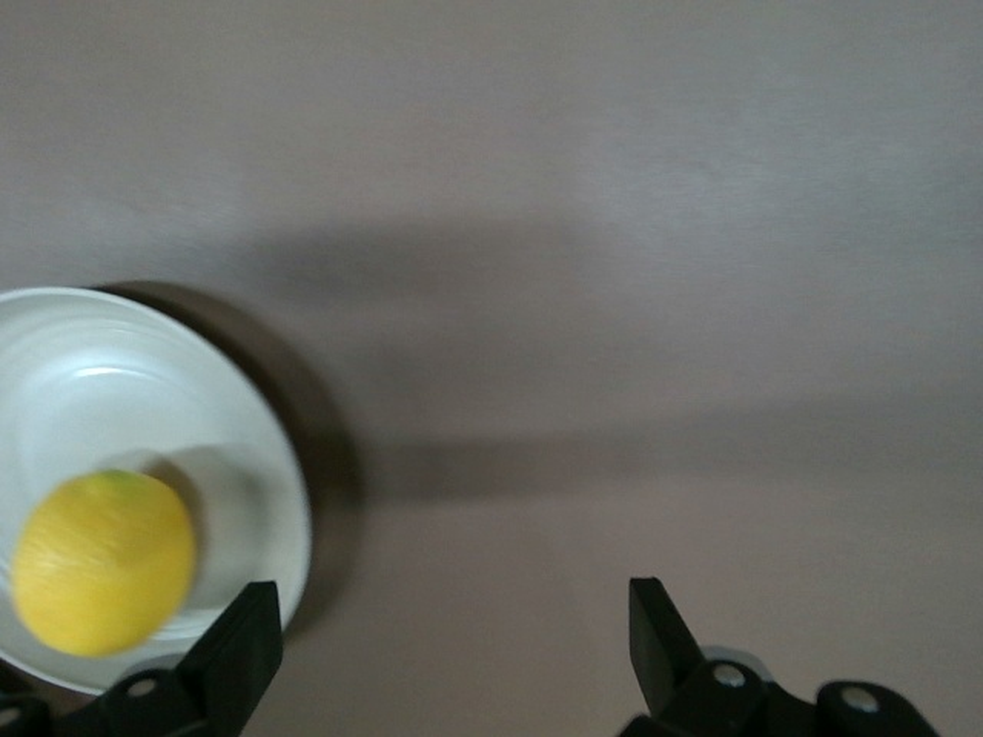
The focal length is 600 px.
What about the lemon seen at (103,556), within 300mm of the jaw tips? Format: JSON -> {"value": true}
